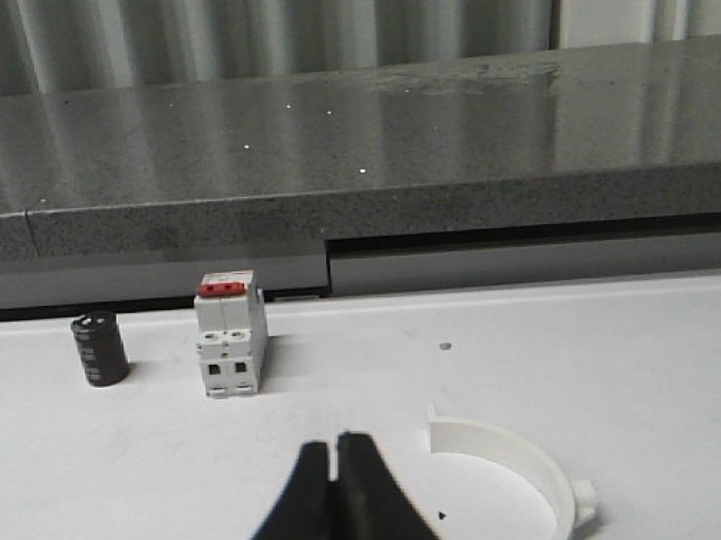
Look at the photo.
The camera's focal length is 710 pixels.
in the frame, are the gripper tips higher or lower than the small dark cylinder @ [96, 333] lower
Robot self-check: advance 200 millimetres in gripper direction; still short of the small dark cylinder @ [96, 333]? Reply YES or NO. YES
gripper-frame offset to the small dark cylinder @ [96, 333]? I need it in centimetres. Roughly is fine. left: 16 / down: 12 / forward: 34
